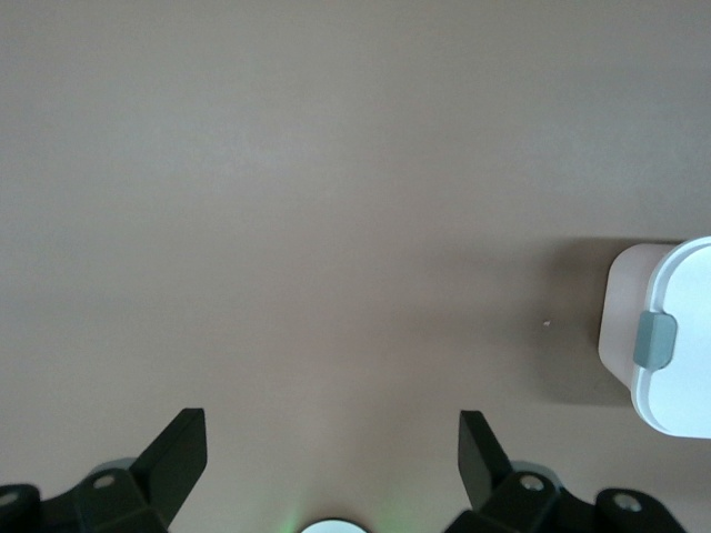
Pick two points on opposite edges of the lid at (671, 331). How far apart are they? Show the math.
Actual span ≈ 21.6 cm
Opposite edges: (671, 251), (671, 434)
Span in the image = 434 − 251 = 183 px
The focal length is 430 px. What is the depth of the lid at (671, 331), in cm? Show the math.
Distance from the camera = focal length × actual span / span in the image = 430 × 21.6 / 183 = 50.8 cm
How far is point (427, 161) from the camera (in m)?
0.605
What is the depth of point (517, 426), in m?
0.672
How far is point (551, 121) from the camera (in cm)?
59.2
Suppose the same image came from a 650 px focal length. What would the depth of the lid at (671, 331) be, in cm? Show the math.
Distance from the camera = focal length × actual span / span in the image = 650 × 21.6 / 183 = 76.7 cm
